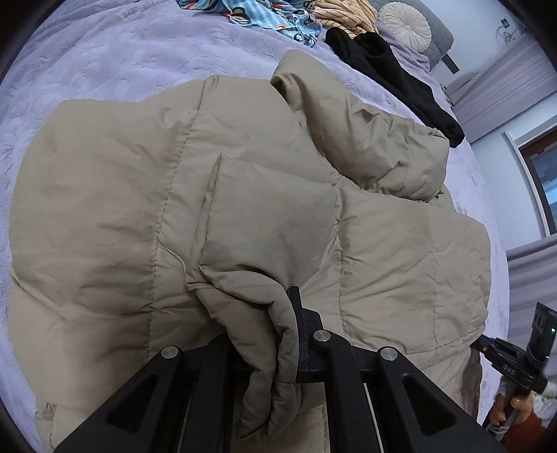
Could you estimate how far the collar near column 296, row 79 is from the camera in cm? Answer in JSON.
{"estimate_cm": 14.3}
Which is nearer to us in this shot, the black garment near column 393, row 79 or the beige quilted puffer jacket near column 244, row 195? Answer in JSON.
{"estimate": "beige quilted puffer jacket"}
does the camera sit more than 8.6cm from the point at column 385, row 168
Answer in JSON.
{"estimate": true}
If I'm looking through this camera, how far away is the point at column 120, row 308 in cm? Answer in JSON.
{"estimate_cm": 7.5}
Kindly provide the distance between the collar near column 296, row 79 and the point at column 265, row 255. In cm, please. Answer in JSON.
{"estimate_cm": 14.6}
